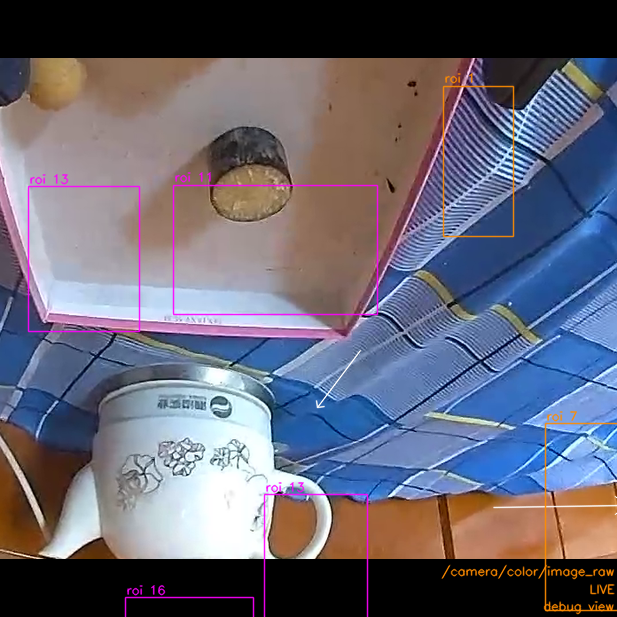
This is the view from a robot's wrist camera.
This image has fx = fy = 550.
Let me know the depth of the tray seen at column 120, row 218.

Approx. 10.8 in.

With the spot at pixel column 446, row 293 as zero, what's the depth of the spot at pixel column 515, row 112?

Approx. -5.0 in.

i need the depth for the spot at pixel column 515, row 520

Approx. 36.2 in.

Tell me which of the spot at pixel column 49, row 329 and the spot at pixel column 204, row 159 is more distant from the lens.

The spot at pixel column 49, row 329.

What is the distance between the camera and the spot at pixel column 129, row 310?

Approx. 12.4 in.

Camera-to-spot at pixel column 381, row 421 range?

Approx. 19.4 in.

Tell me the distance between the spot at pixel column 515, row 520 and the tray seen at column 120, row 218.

Approx. 36.5 in.

